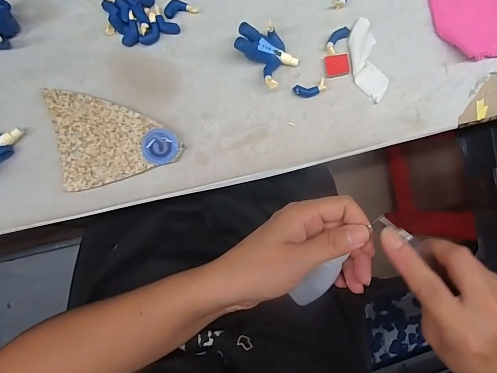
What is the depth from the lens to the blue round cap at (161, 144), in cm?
27.7
